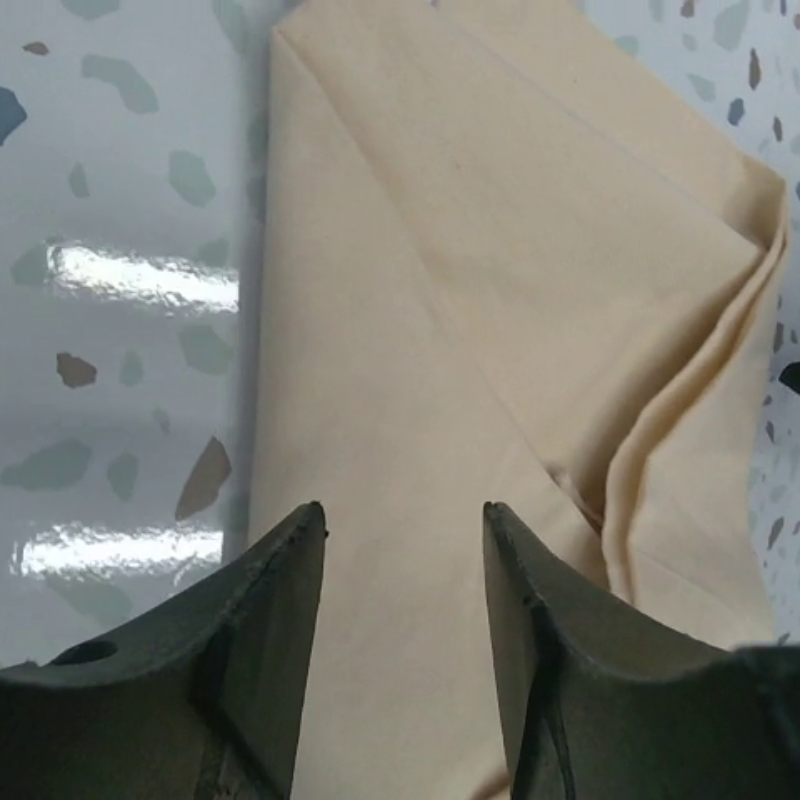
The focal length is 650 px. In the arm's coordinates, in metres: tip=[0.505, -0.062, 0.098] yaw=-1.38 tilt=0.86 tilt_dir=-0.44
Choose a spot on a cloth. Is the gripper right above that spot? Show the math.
Cloth: at (524, 259)
Spot straight below the gripper: (272, 443)
Offset right in the image ≈ 0.101 m
Offset up in the image ≈ 0.062 m
Image right, in the arm's axes = (cos(yaw), sin(yaw)) = (cos(-1.38), sin(-1.38)) = (0.190, -0.982)
Image up, in the arm's axes = (-sin(yaw), cos(yaw)) = (0.982, 0.190)
Move = offset right × image right + offset up × image up = 0.101 × (0.190, -0.982) + 0.062 × (0.982, 0.190) = (0.080, -0.087) m
Goal = tip + move = (0.505, -0.062) + (0.080, -0.087) = (0.585, -0.149) m
Distance to move = √(0.080² + (-0.087)²) = 0.118 m
Lined up (within 0.02 m)? 0.118 ≥ 0.02, so no
